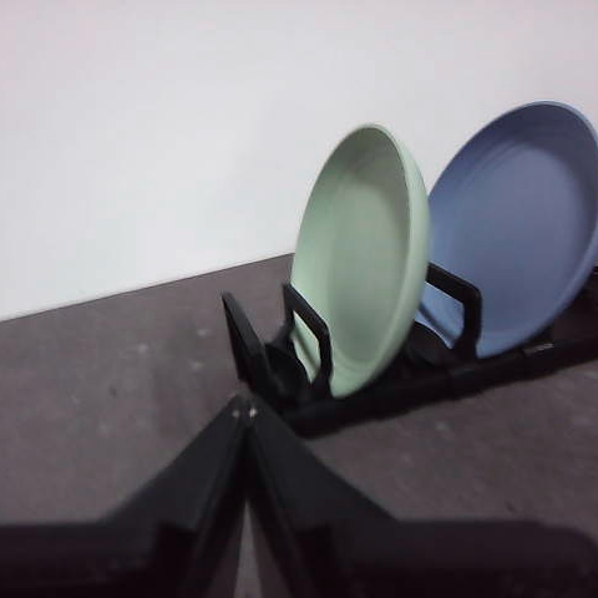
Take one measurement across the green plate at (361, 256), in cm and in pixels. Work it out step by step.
Actual size ≈ 18.1 cm
Edge pixels: (334, 395), (386, 131)
Size in the image = √((386 - 334)² + (395 - 131)²) = 269 px
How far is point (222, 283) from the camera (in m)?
0.718
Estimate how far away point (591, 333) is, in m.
0.417
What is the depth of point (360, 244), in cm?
43.8
